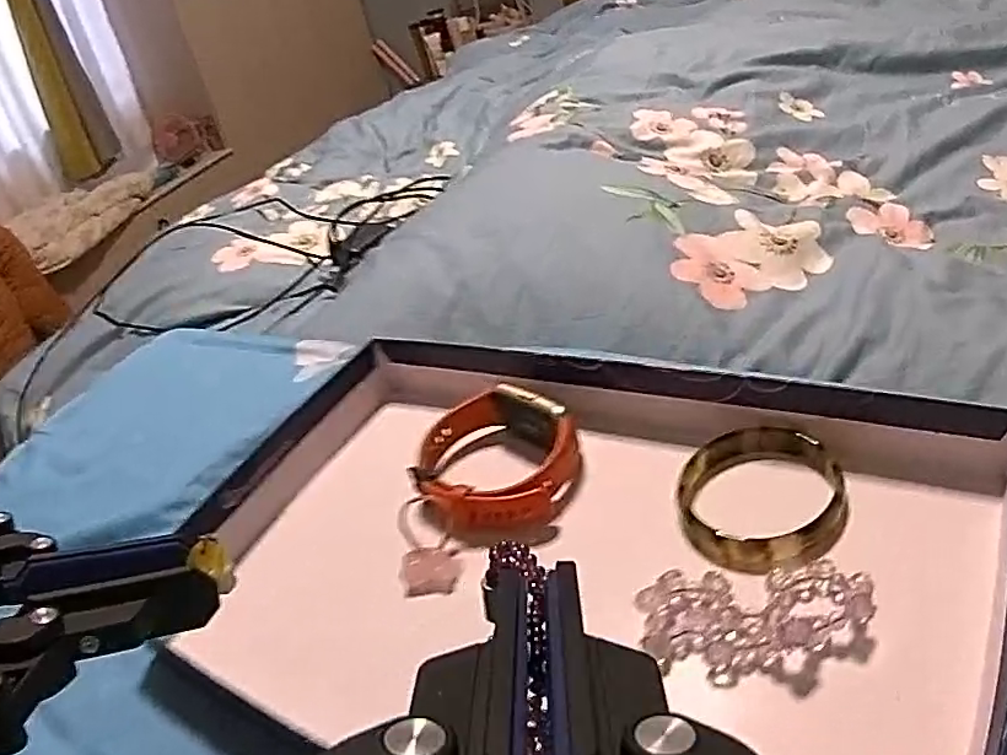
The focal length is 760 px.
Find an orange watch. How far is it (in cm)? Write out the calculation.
Pixel: (507, 406)
Edges: (463, 532), (532, 393)
Size in the image = sqrt((532 - 463)^2 + (532 - 393)^2) = 155 px
True size: about 6.5 cm
Distance = focal length * true size / size in the image = 760 * 6.5 / 155 = 31.9 cm
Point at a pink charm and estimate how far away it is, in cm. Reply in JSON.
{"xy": [425, 567], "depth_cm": 27.2}
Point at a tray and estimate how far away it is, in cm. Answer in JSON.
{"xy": [316, 634], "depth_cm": 26.7}
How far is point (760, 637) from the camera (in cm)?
22.0
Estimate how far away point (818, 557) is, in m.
0.237
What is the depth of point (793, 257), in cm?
56.3
